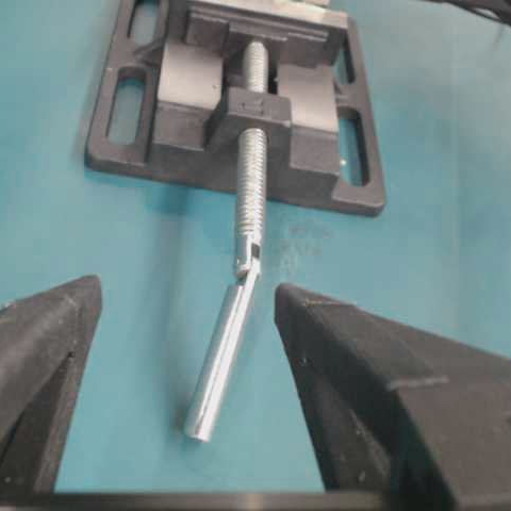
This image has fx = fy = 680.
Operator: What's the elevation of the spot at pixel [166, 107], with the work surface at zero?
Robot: 0.03 m
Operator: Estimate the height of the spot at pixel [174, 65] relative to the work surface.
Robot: 0.03 m
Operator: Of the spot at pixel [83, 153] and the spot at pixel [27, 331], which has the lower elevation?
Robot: the spot at pixel [83, 153]
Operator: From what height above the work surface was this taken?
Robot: 0.24 m
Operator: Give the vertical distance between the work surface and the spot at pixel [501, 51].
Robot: 0.00 m
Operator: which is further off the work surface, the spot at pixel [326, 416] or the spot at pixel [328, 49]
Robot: the spot at pixel [326, 416]
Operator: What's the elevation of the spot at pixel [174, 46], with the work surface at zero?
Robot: 0.03 m
